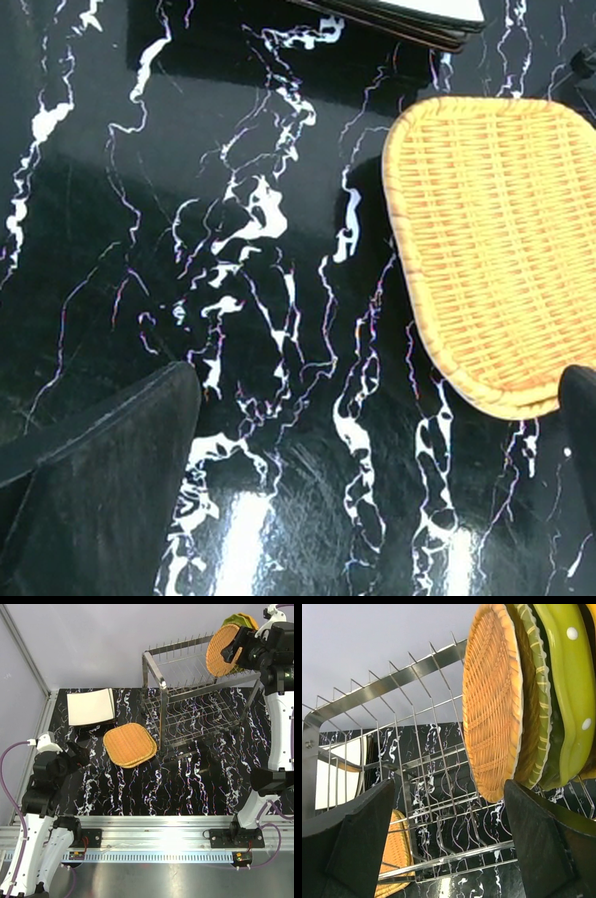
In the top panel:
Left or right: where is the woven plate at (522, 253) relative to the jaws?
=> Confirmed: right.
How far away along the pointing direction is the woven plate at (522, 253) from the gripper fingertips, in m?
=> 0.213 m from the fingertips.
